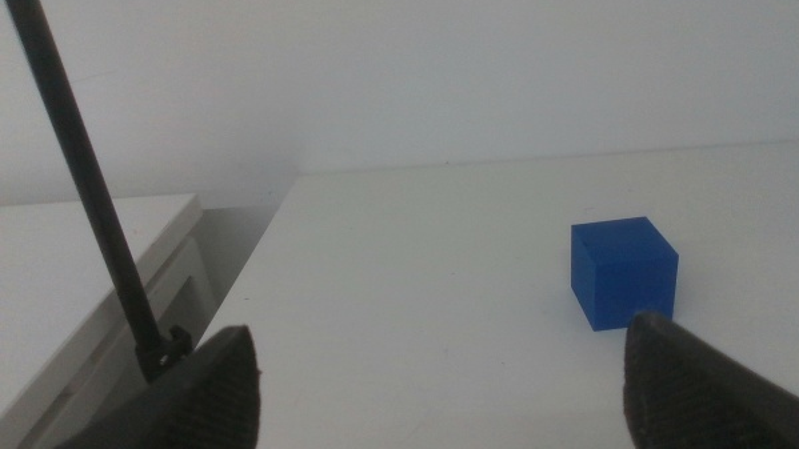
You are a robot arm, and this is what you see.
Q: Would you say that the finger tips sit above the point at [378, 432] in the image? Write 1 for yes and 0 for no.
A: 1.
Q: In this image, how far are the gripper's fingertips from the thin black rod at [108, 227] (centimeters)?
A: About 41.1 centimeters from the thin black rod at [108, 227].
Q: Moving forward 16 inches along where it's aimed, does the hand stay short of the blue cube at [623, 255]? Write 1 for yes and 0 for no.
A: 0
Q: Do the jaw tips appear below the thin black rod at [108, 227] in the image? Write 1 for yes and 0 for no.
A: 1.
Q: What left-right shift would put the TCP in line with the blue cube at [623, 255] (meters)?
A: 0.116 meters right, approximately.
